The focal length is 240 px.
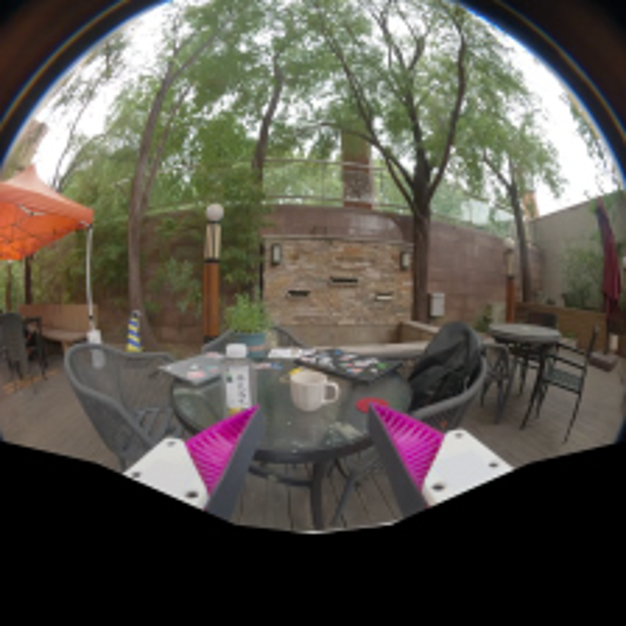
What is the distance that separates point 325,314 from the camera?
3890 millimetres

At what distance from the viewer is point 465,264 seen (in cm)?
406.8

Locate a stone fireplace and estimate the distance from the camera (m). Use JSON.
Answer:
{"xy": [345, 275], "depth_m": 3.869}

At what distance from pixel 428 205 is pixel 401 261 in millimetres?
1160

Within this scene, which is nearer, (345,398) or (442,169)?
(345,398)

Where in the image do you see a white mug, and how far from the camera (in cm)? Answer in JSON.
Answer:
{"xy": [311, 389], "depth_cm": 55.0}

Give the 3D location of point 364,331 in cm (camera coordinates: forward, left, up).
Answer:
(400.3, -83.6, -32.4)

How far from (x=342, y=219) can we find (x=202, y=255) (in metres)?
2.25

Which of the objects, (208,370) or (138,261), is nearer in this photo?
(208,370)

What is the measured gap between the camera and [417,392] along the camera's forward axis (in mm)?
806

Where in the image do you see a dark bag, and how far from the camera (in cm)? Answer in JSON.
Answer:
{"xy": [442, 364], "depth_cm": 80.8}

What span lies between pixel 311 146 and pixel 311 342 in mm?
3308

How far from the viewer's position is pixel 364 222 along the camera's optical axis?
383.4 centimetres

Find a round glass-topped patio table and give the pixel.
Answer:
[275, 426]

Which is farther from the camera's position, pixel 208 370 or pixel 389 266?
pixel 389 266

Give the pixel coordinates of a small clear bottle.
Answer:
(238, 384)

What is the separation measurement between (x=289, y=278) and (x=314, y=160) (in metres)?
2.05

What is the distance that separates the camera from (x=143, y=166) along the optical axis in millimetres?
2357

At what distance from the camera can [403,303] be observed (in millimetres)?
4046

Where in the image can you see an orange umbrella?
(34, 210)

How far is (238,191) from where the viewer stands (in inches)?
120.34

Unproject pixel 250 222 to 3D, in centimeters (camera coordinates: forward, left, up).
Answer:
(317.2, 89.8, 124.9)

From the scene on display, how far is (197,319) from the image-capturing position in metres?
3.18
